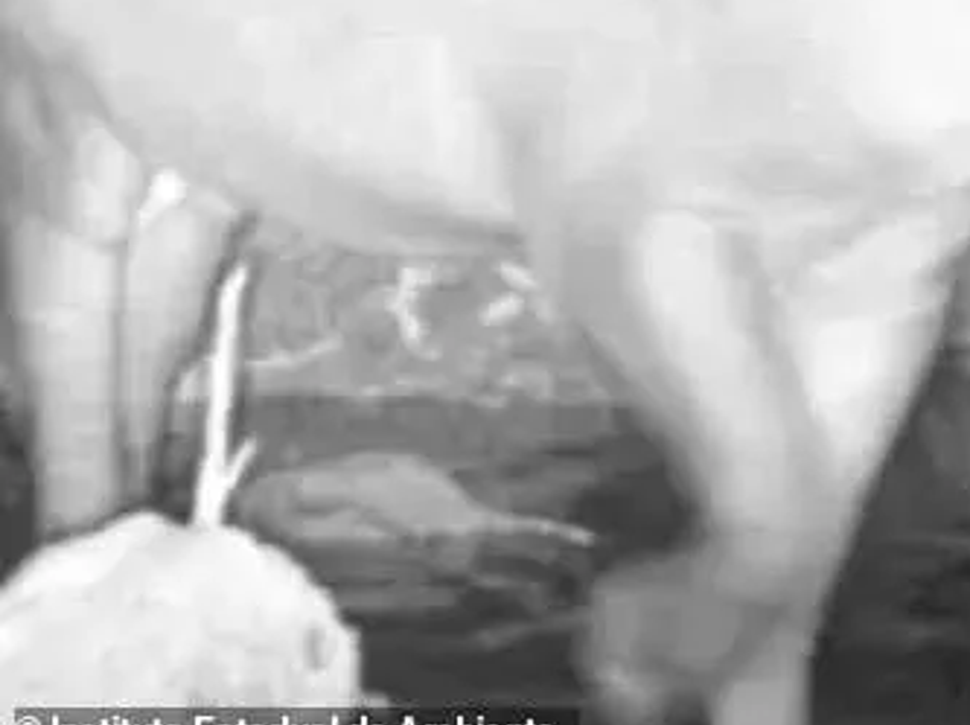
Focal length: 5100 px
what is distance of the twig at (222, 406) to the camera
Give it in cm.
372.1 centimetres
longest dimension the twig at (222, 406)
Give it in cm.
19.4 centimetres
